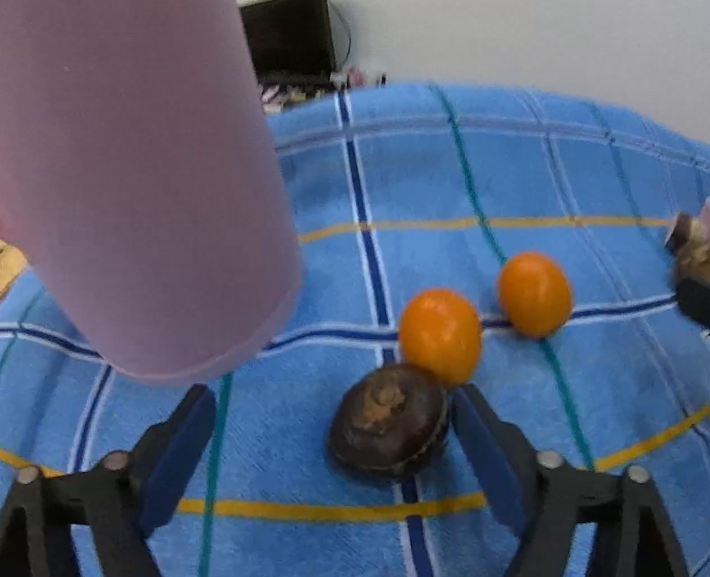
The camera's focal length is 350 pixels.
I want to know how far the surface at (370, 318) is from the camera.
About 165 mm.
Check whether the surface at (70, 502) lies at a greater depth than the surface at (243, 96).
No.
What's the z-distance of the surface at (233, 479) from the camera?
About 113 mm.
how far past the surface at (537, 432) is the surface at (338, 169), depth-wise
About 106 mm.
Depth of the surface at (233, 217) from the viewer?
About 121 mm.
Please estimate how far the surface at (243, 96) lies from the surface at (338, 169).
About 122 mm.
